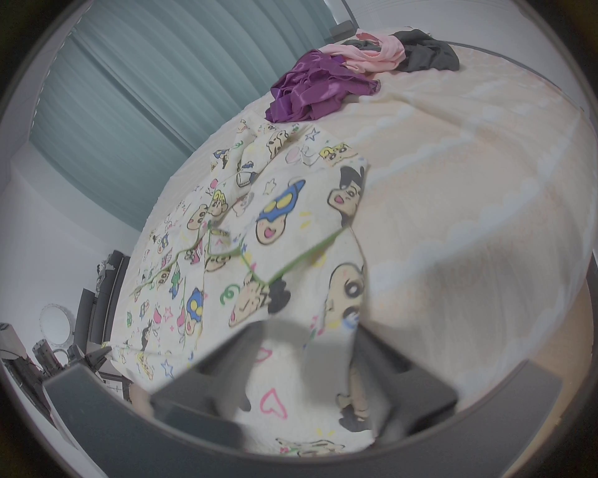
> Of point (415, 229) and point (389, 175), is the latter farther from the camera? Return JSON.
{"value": true}
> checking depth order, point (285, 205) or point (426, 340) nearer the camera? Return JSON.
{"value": "point (426, 340)"}
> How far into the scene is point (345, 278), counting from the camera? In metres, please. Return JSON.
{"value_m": 0.087}
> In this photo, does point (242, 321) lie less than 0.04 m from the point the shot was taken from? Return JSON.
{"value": false}
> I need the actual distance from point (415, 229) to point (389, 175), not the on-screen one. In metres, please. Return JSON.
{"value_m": 0.054}
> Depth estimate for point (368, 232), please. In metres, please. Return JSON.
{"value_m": 0.102}
